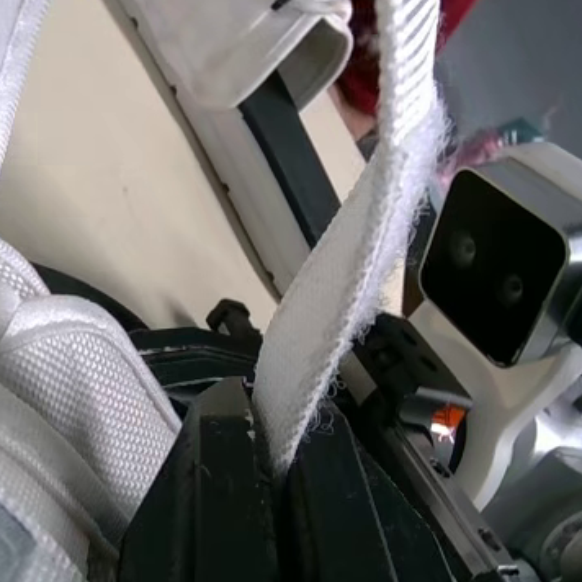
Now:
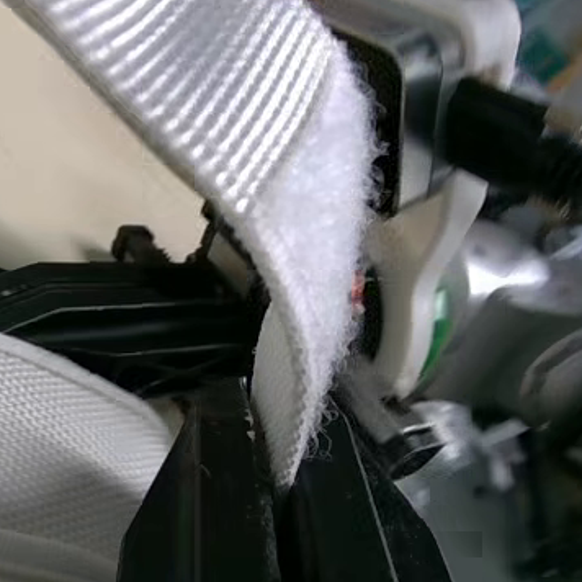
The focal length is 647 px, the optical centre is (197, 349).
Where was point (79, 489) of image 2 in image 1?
hidden
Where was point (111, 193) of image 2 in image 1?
[205, 267]
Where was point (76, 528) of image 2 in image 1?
hidden
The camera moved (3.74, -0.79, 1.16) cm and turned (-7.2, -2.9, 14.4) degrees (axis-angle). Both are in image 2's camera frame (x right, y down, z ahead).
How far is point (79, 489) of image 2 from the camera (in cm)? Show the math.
Match in image 1: hidden, so can't triangulate
Depth by eye ≈ 10.8 cm
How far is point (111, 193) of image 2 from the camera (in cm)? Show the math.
Match in image 1: (205, 267)
Lens distortion: small
With the camera's turn undone = (205, 267) rotated by (7.2, 2.9, -14.4) degrees = (207, 180)
Parallax in x = 207 - 111 = 96 px
Pixels from centre = 207 - 197 = 10 px
Depth = (focal length · move right - pixels from centre · move ahead) / parallax = (647 · 3.74 - 10 · 1.16) / 96 = (2419.78 - 11.6) / 96 = 2408.18 / 96 = 25.1 cm
